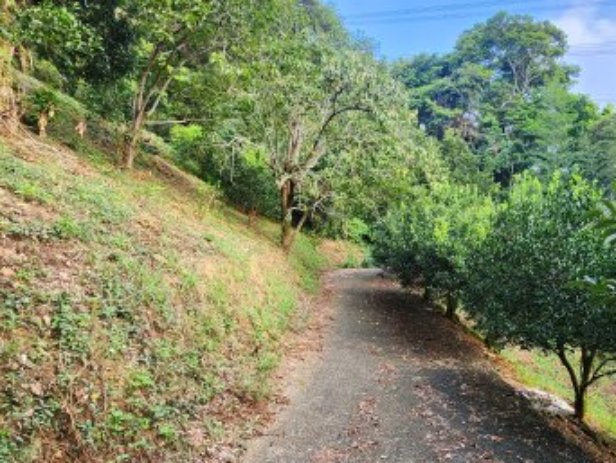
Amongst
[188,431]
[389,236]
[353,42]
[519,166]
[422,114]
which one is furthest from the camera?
[422,114]

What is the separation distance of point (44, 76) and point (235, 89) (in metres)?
5.07

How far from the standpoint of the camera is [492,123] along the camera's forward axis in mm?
31626

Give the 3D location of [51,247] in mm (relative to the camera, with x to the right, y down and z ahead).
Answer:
(-2471, 228, 4831)

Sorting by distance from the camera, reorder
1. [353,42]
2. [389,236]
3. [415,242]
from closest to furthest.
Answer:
[415,242]
[389,236]
[353,42]

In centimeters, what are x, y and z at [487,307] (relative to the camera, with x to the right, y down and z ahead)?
(349, 145, 745)

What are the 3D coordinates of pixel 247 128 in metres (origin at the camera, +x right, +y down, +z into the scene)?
(-1.61, -3.01, 14.14)

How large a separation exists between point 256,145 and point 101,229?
25.0ft

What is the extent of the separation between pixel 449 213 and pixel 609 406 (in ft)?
24.2

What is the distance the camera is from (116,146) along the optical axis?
12.3m

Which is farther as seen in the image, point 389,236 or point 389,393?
point 389,236

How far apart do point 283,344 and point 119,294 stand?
142 inches

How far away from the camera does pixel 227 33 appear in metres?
10.6

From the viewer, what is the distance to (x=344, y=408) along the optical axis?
5.68 meters

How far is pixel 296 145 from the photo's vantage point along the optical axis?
524 inches

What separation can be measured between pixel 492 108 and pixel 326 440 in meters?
34.6

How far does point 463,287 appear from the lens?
10093mm

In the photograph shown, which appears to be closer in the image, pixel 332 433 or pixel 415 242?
pixel 332 433

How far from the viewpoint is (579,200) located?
18.5ft

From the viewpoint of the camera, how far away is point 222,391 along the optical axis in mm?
5218

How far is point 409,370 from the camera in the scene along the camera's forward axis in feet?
24.1

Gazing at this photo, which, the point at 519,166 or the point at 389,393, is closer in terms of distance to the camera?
the point at 389,393

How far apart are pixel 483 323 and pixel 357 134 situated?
21.2ft
